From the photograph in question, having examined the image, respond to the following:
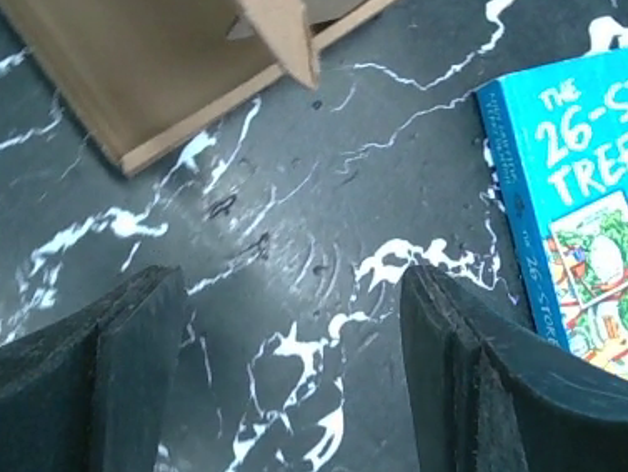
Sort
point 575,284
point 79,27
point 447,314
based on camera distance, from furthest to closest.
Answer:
point 575,284, point 79,27, point 447,314

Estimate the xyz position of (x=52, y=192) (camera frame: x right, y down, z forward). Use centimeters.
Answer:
(-9.7, -1.6, 24.4)

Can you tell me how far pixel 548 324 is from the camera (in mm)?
281

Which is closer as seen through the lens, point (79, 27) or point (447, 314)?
point (447, 314)

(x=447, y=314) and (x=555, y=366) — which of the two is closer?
(x=555, y=366)

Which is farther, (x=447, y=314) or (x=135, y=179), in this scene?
(x=135, y=179)

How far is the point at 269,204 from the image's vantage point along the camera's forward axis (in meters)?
0.26

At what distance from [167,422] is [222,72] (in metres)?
0.14

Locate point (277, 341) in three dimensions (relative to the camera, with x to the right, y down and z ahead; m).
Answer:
(-0.015, 0.042, 0.264)

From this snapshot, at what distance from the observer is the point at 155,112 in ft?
0.83

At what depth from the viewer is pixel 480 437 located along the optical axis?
3.77 inches

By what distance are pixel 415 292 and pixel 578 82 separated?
175 millimetres

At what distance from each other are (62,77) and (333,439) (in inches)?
6.96

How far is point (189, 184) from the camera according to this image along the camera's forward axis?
0.26 m

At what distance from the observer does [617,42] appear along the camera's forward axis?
0.30 meters

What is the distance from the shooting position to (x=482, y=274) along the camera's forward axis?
11.26 inches

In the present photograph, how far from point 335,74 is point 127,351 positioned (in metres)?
0.18

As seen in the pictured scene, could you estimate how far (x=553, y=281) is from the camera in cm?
27.0

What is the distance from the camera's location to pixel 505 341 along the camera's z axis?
0.315 feet

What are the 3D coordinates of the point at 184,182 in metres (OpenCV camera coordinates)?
(-0.051, -0.021, 0.256)

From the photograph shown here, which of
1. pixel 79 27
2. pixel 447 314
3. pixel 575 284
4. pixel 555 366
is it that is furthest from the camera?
pixel 575 284

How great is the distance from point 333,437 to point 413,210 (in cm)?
9.9

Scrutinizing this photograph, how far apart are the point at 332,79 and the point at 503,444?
20.8 centimetres
